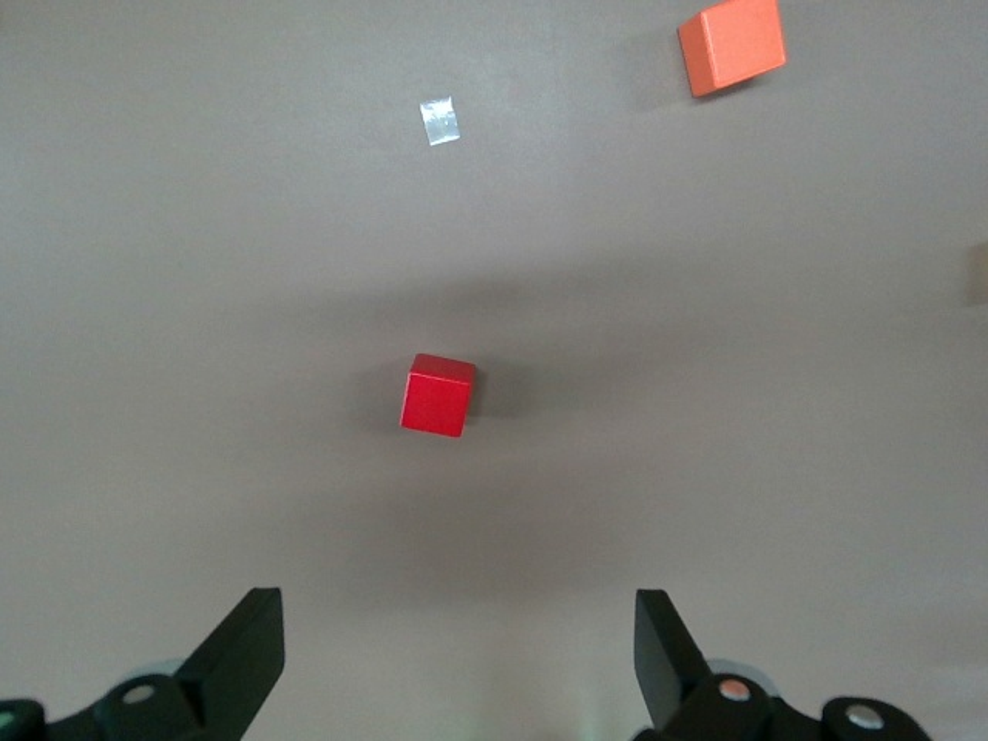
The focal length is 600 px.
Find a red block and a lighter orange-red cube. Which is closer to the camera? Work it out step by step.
Red block: pixel (440, 382), depth: about 45.8 cm
Lighter orange-red cube: pixel (732, 42), depth: about 39.0 cm
Compare the depths: 39.0 < 45.8
Answer: lighter orange-red cube
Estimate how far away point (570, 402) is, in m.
0.52
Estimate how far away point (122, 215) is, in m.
0.46
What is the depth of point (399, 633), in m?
0.60
